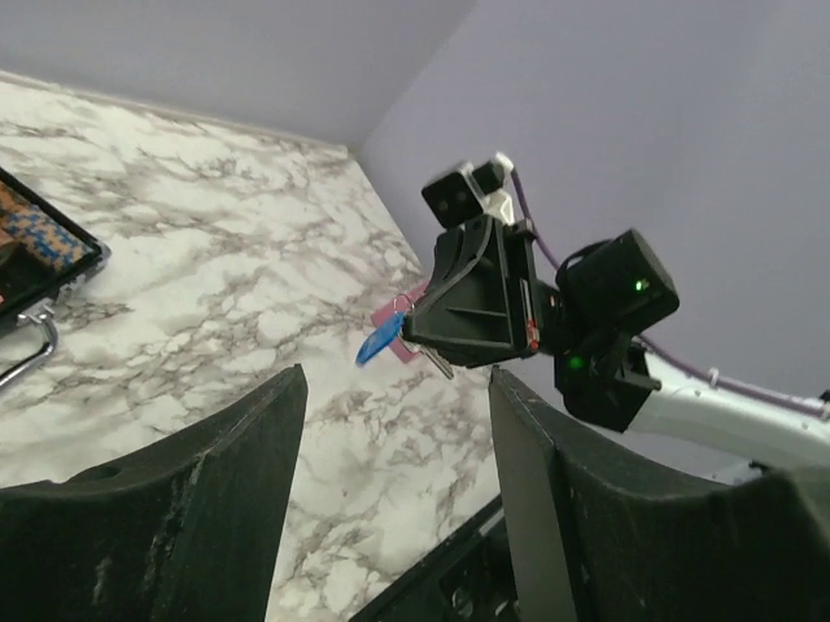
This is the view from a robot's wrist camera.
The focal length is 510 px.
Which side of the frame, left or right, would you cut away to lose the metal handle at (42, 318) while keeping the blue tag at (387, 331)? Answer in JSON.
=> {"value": "left"}
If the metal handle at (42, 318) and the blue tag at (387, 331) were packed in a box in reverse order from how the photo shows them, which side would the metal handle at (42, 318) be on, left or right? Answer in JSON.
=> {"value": "right"}
